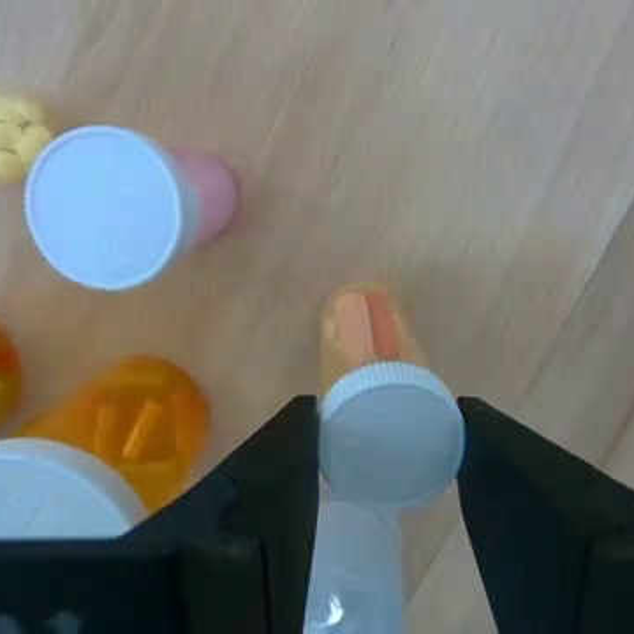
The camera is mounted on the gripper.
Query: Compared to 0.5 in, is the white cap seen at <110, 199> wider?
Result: Yes.
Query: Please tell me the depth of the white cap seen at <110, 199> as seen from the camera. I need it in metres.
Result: ~0.09 m.
